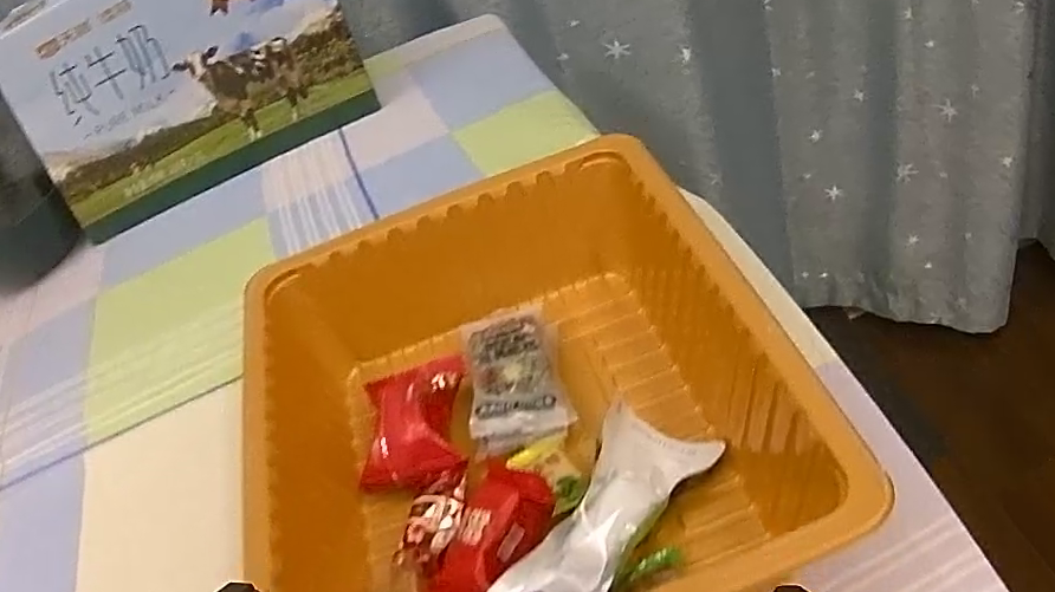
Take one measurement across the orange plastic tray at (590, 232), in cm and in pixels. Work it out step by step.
Real size: about 21.5 cm
Edges: (244, 533), (779, 326)
Size in the image = sqrt((779 - 244)^2 + (533 - 326)^2) = 574 px
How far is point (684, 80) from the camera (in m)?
0.976
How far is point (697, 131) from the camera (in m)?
1.024
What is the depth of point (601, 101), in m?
0.984
